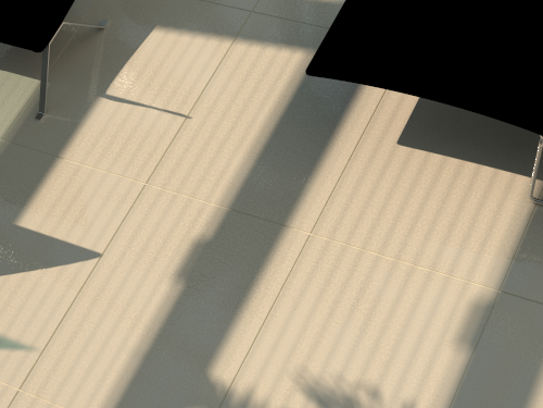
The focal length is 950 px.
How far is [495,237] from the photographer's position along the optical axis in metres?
4.00

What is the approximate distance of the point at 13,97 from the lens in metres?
4.83

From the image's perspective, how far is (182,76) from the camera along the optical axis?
15.7ft

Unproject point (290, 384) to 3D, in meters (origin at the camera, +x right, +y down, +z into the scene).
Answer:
(0.08, 0.70, 3.69)

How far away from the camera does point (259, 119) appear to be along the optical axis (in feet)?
14.9

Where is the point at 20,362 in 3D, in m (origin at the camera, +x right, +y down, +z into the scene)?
(-1.06, 0.65, 3.88)

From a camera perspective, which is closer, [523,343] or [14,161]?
[523,343]

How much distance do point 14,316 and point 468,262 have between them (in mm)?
1929

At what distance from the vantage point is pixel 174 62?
191 inches

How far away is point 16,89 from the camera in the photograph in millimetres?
4865

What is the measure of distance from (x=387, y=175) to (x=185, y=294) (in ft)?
3.37

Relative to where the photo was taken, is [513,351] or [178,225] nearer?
[513,351]

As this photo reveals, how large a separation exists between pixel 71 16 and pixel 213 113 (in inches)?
42.5

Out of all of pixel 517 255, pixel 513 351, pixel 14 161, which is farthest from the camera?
pixel 14 161

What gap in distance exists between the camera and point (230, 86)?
15.4 feet

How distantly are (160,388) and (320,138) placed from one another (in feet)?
4.60

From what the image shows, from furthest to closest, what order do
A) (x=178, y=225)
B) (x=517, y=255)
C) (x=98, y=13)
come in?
1. (x=98, y=13)
2. (x=178, y=225)
3. (x=517, y=255)

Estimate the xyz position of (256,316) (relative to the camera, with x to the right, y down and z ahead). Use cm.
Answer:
(-6, 46, 390)

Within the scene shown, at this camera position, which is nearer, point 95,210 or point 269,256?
point 269,256

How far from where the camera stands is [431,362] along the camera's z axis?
368 centimetres

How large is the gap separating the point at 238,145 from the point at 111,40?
1.00 metres

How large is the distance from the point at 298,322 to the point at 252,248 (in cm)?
43

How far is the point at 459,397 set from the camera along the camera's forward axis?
3.58 metres
